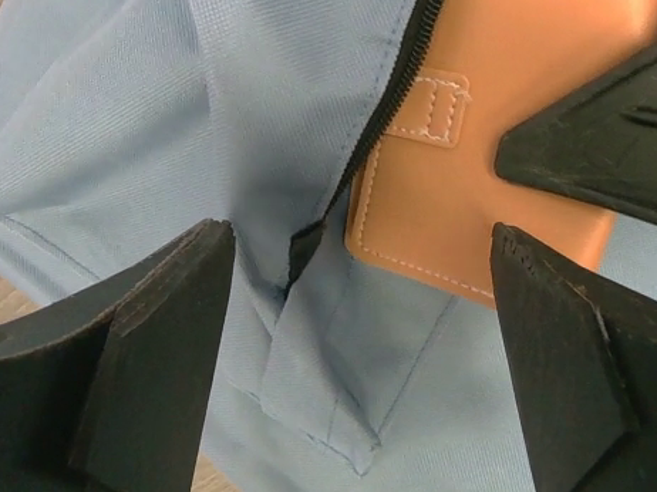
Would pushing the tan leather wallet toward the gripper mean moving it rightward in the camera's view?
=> no
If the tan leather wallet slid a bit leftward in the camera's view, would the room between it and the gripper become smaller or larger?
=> smaller
